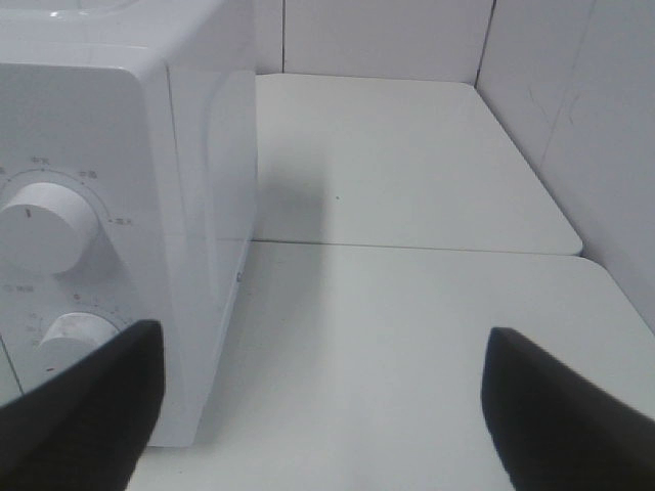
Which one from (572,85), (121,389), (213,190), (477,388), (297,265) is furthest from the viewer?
(572,85)

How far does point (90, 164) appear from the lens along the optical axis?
0.712ft

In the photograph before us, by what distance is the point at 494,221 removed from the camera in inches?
23.85

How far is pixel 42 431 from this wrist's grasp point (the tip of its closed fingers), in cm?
6.3

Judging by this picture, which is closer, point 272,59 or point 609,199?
point 609,199

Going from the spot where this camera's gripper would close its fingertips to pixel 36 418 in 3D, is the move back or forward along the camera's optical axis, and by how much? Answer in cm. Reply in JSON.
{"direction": "back", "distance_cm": 4.6}

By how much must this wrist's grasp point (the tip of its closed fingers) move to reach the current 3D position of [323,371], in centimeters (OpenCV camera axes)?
(-0.3, 8.1, 27.7)

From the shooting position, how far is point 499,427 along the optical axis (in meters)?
0.112

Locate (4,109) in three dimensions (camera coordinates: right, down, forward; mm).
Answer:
(-128, -47, 205)

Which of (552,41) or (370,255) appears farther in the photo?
(552,41)

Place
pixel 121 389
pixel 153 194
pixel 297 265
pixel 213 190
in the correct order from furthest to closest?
pixel 297 265
pixel 213 190
pixel 153 194
pixel 121 389

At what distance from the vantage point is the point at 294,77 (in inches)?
40.81

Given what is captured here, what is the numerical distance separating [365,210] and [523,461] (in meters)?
0.515

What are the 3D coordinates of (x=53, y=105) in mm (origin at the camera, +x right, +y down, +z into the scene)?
(-108, -48, 204)

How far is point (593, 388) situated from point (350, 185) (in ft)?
1.897

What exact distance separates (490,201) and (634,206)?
0.180 metres

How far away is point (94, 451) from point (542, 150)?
70.6cm

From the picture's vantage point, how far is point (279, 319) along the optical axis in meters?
0.444

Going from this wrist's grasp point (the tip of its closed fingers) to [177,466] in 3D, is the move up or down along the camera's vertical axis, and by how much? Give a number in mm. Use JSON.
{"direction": "down", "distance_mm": 119}

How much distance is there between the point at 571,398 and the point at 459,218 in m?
0.534

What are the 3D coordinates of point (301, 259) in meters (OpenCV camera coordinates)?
(-0.027, 0.033, 0.521)

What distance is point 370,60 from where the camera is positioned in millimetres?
1008

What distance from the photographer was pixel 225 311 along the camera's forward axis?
40.7 centimetres

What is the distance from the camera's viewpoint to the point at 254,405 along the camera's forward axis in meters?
0.367

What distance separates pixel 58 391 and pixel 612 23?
62.9 cm

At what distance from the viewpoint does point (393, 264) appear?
52.3 cm
